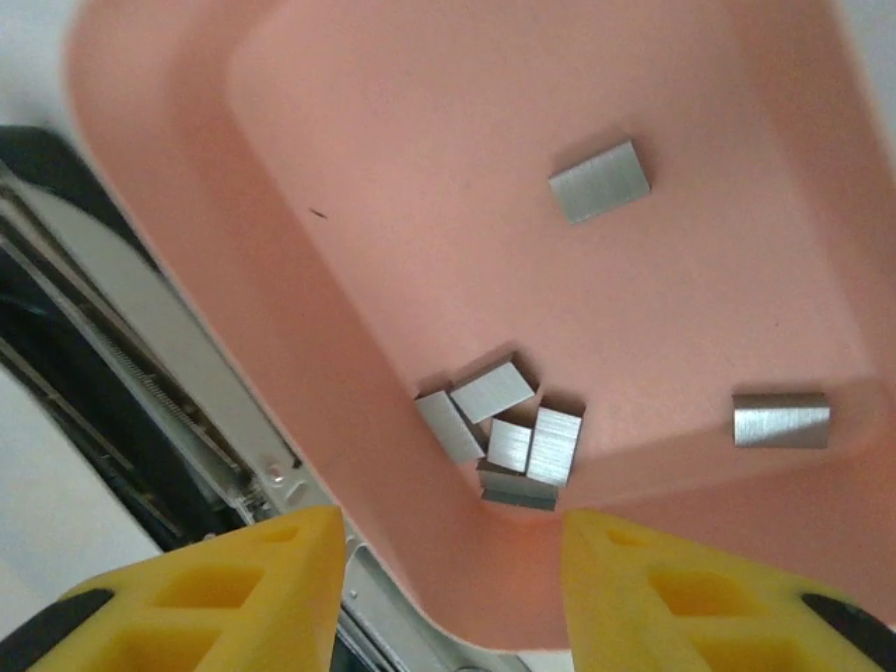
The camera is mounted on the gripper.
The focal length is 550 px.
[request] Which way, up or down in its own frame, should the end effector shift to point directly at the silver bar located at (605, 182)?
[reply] Up
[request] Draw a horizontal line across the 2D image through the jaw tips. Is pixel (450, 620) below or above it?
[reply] Below
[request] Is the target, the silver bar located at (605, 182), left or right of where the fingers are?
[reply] Right
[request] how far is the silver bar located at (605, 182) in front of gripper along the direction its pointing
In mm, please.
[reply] About 56mm
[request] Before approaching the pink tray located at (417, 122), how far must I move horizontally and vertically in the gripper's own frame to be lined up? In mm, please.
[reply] Left by 9mm, then up by 58mm
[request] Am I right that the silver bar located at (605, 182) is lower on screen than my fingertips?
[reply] No
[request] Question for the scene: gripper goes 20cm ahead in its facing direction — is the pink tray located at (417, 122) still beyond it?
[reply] No
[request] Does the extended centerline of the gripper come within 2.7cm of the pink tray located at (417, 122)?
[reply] No
